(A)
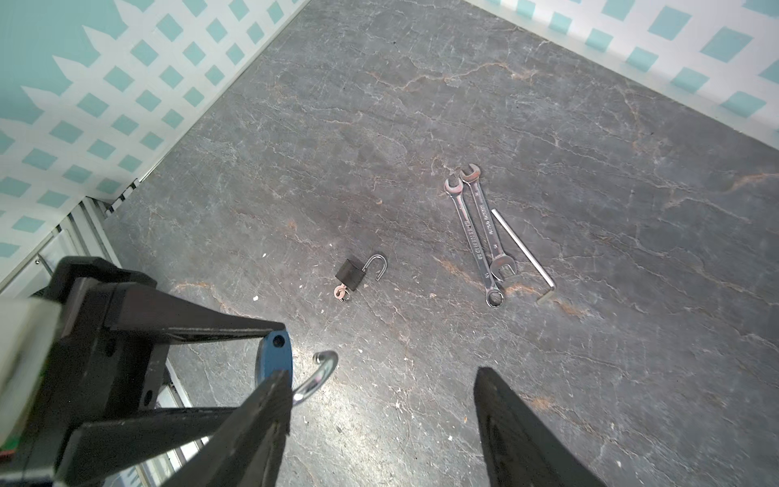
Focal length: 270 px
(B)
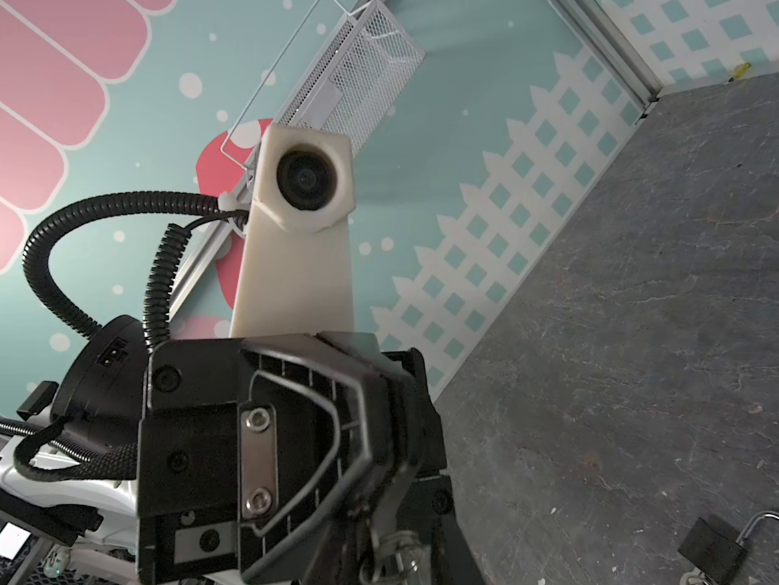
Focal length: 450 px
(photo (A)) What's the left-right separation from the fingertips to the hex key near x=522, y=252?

It's 17 centimeters right.

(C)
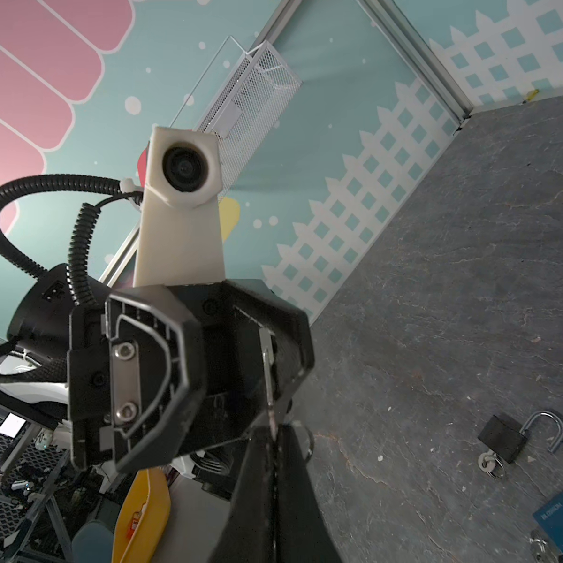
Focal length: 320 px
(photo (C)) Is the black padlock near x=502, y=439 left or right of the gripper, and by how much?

22 centimeters right, approximately.

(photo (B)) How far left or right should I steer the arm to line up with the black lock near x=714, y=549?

Maybe 22 centimeters right.

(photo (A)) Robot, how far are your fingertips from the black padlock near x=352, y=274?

About 27 centimeters straight-line.

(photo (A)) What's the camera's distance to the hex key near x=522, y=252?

Approximately 33 centimeters.

